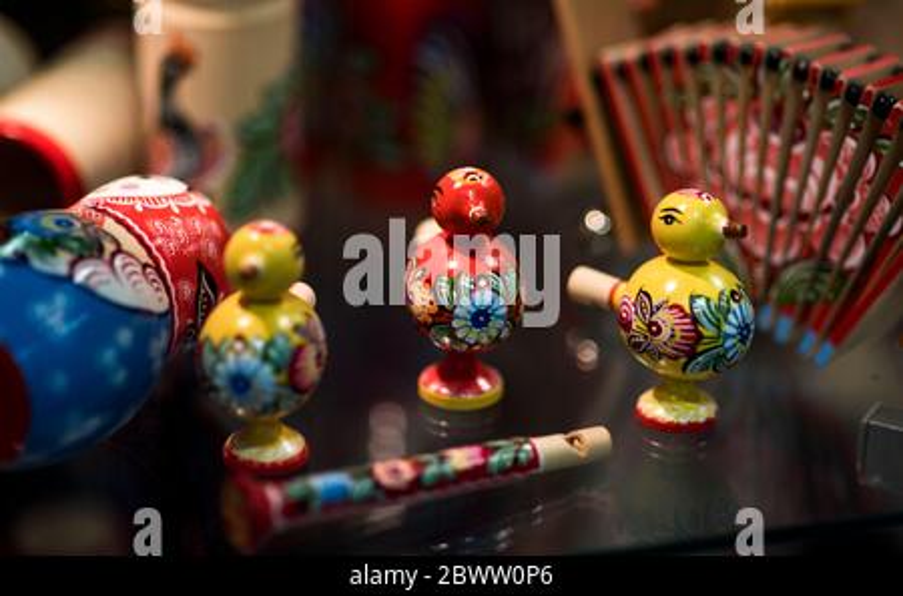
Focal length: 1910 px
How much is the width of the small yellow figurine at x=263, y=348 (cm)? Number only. 3.7
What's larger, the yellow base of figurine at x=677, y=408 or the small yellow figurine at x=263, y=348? small yellow figurine
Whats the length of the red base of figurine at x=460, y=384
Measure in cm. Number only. 2.9
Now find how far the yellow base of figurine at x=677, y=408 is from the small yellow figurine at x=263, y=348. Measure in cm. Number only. 15.1
